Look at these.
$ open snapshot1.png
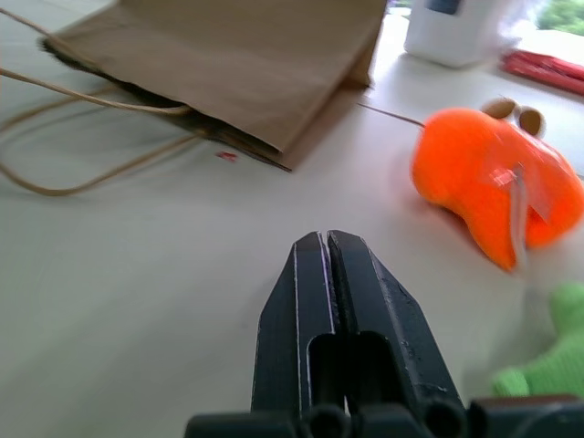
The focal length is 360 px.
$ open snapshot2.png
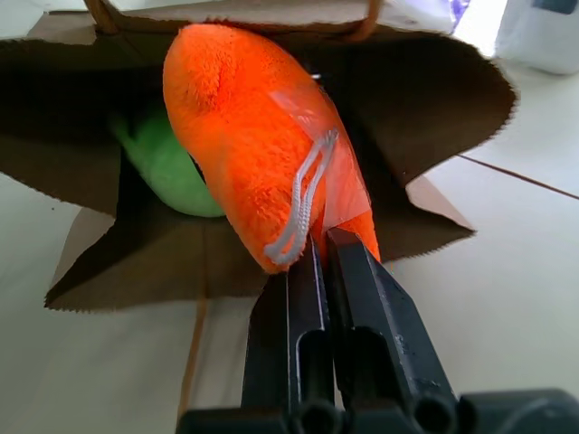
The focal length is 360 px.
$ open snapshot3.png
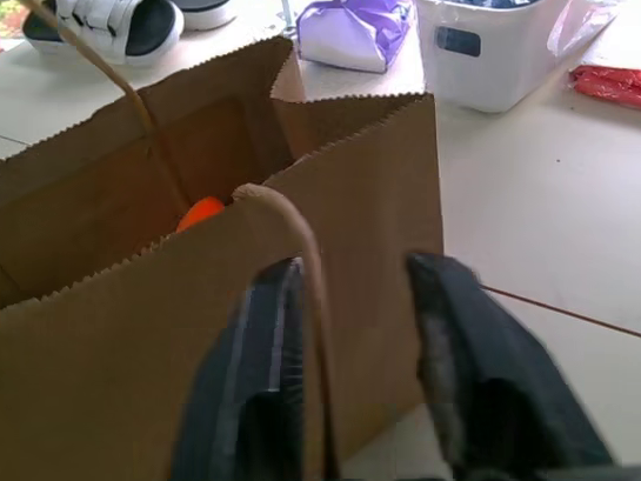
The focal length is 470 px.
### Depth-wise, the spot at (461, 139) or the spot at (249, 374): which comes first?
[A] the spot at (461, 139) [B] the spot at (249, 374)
B

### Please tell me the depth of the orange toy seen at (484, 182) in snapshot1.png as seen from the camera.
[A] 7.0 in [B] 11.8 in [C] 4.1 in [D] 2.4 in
A

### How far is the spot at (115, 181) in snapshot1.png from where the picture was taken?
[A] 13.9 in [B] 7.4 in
B

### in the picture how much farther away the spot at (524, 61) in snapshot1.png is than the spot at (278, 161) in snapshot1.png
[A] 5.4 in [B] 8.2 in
B

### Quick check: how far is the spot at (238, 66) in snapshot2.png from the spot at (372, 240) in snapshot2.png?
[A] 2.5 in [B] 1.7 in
A

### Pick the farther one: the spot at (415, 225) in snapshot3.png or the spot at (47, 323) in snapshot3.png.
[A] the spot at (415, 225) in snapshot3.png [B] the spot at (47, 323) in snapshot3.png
A

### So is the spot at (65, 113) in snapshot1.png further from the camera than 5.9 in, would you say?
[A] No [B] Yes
B

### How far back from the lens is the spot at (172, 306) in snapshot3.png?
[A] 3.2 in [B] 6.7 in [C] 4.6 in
C

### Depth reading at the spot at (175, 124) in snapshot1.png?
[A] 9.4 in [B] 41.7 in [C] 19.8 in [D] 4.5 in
A

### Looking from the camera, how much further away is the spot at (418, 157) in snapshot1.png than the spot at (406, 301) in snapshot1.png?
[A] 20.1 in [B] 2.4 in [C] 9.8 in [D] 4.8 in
D

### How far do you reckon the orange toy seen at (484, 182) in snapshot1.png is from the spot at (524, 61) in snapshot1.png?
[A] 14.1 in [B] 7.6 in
A

